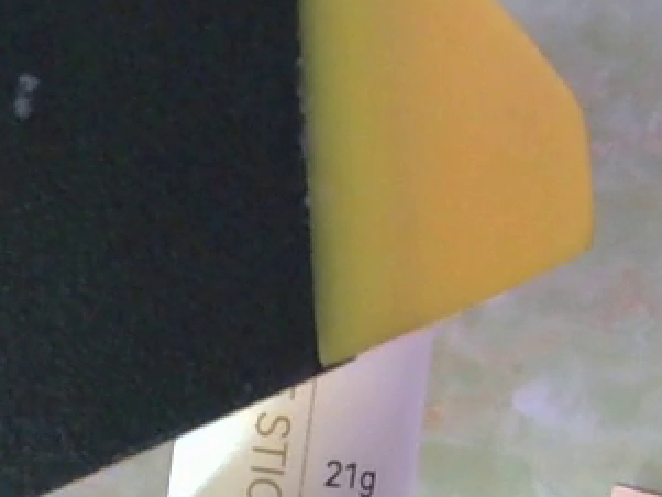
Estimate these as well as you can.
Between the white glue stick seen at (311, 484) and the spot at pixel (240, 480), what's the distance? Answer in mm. 7 millimeters
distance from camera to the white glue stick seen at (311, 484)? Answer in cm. 7.9 centimeters
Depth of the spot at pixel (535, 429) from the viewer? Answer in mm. 340 millimeters
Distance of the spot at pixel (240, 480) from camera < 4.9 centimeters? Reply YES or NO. NO
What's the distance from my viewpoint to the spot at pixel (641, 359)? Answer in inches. 13.5 inches
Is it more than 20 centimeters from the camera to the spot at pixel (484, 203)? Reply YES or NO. NO
